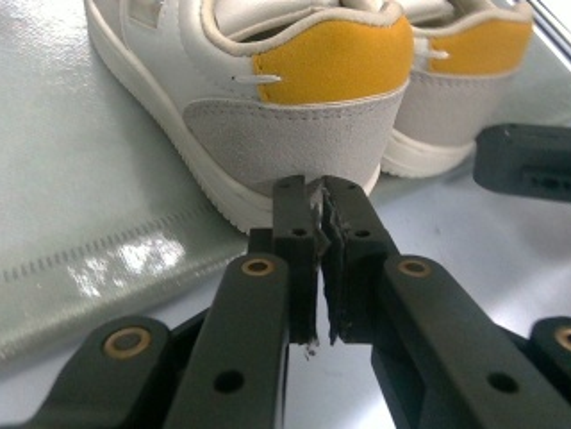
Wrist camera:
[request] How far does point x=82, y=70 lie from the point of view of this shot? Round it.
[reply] 16 cm
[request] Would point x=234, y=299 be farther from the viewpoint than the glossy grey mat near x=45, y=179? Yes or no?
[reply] No
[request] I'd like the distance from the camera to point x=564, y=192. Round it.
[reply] 14 cm
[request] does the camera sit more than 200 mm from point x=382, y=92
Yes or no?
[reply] No
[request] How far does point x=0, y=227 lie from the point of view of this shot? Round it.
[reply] 12 cm
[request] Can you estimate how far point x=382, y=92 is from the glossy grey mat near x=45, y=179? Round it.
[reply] 11 cm
